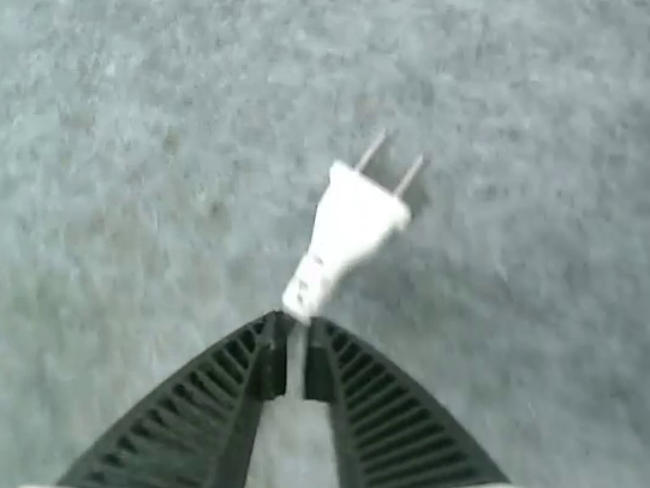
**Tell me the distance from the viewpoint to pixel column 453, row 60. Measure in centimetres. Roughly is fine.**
16 centimetres.

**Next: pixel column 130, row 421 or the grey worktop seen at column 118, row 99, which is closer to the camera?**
Pixel column 130, row 421.

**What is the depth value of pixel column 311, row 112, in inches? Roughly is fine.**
7 inches.

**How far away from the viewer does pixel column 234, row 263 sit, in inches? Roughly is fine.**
7 inches.

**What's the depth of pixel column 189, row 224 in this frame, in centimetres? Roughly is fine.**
17 centimetres.

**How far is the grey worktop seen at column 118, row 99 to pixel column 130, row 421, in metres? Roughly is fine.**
0.13 metres.

